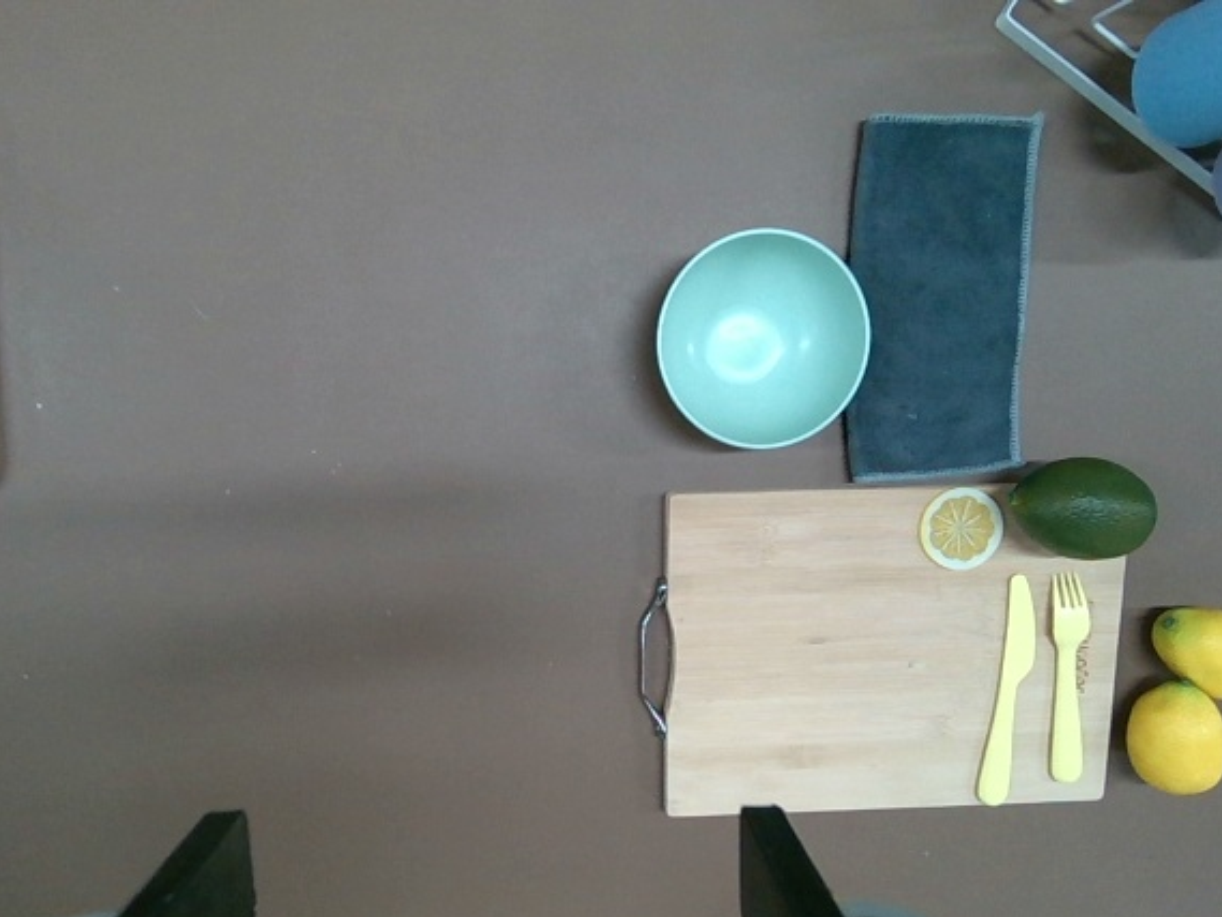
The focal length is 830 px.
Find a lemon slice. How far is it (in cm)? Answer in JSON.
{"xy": [961, 525], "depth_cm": 57.1}
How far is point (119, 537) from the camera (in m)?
0.57
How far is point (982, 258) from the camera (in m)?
0.55
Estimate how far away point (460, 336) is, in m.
0.55
